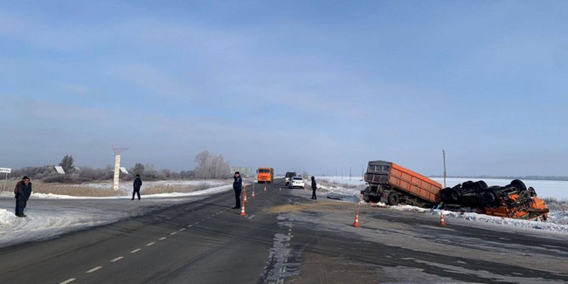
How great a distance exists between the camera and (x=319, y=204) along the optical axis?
2844 cm

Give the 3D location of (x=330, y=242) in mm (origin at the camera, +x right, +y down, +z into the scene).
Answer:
(1451, 3120, 12664)

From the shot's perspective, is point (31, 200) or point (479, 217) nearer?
point (479, 217)

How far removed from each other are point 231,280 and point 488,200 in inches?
868

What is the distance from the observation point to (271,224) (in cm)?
1716

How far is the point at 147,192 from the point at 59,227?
82.0ft

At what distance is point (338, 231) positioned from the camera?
15594 mm

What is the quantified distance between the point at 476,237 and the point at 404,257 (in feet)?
21.6

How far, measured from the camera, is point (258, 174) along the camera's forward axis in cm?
7738

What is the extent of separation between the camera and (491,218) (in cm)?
2258

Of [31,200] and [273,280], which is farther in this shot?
[31,200]

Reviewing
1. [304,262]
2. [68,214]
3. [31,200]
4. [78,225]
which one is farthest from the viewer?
[31,200]

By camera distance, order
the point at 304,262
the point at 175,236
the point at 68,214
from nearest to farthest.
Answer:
the point at 304,262
the point at 175,236
the point at 68,214

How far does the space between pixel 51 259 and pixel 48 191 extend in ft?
104

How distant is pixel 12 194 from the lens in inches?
1393

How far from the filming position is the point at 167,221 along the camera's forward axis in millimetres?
17359

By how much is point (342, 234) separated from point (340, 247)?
294 cm

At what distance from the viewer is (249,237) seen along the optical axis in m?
13.3

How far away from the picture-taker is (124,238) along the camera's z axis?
12.7 m

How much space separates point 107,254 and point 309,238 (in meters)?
6.06

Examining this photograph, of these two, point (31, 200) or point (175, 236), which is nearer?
point (175, 236)

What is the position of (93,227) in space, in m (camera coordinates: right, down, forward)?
(-7.16, 3.21, 15.29)

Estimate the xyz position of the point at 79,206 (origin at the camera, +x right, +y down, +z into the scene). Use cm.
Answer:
(-1183, 373, 2355)
